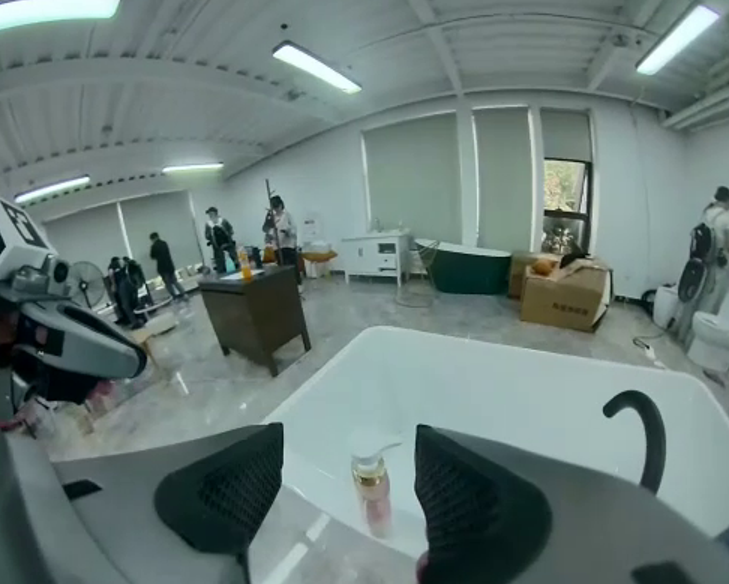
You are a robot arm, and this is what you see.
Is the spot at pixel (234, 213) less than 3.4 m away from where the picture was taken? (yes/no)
no
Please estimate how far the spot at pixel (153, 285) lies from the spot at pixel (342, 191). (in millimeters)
4543 mm
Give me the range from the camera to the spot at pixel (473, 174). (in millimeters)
3082 mm
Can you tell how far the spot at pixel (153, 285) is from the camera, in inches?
152 in
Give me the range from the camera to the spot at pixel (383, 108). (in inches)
118 in
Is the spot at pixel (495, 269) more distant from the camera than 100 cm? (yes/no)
yes
